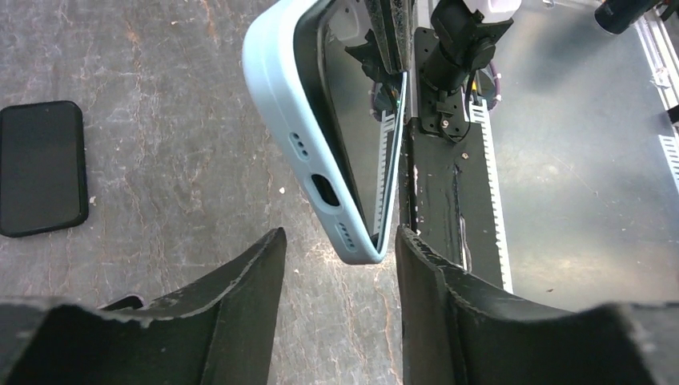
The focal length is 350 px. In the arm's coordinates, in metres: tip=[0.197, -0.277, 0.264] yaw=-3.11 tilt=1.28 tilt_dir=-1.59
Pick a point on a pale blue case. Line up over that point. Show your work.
Pale blue case: pixel (272, 76)
Spot straight below the gripper: (340, 236)
Gap right in the image ≈ -0.028 m
Gap up in the image ≈ 0.007 m
Image right, in the arm's axes = (cos(yaw), sin(yaw)) = (cos(-3.11), sin(-3.11)) = (-1.000, -0.032)
Image up, in the arm's axes = (-sin(yaw), cos(yaw)) = (0.032, -1.000)
Move = gap right × image right + gap up × image up = -0.028 × (-1.000, -0.032) + 0.007 × (0.032, -1.000) = (0.028, -0.006) m
Goal = tip + move = (0.197, -0.277) + (0.028, -0.006) = (0.225, -0.283) m
Length of the move = √(0.028² + (-0.006)²) = 0.029 m
Already lined up (within 0.02 m)? 0.029 ≥ 0.02, so no
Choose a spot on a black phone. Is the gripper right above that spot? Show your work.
Black phone: pixel (43, 182)
Spot straight below the gripper: (340, 236)
Gap right in the image ≈ -0.279 m
Gap up in the image ≈ 0.111 m
Image right, in the arm's axes = (cos(yaw), sin(yaw)) = (cos(-3.11), sin(-3.11)) = (-1.000, -0.032)
Image up, in the arm's axes = (-sin(yaw), cos(yaw)) = (0.032, -1.000)
Move = gap right × image right + gap up × image up = -0.279 × (-1.000, -0.032) + 0.111 × (0.032, -1.000) = (0.283, -0.102) m
Goal = tip + move = (0.197, -0.277) + (0.283, -0.102) = (0.480, -0.379) m
Length of the move = √(0.283² + (-0.102)²) = 0.301 m
Lined up (within 0.02 m)? 0.301 ≥ 0.02, so no
